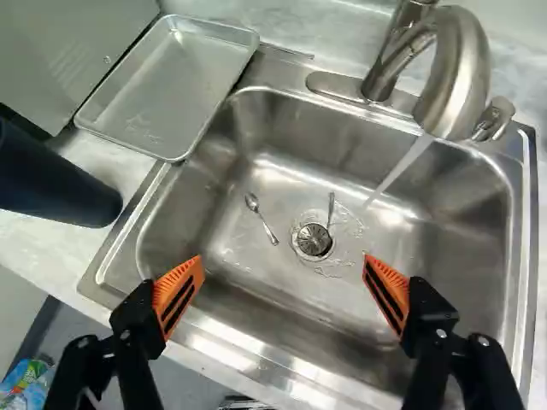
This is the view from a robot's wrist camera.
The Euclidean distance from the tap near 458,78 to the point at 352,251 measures four hundred twenty-two millimetres.
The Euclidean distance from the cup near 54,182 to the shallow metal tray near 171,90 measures two hundred seventy-four millimetres.
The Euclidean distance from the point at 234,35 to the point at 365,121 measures three hundred twenty-six millimetres.
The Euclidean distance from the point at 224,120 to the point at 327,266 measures four hundred three millimetres.
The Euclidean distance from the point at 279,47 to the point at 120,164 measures three hundred ninety-three millimetres.
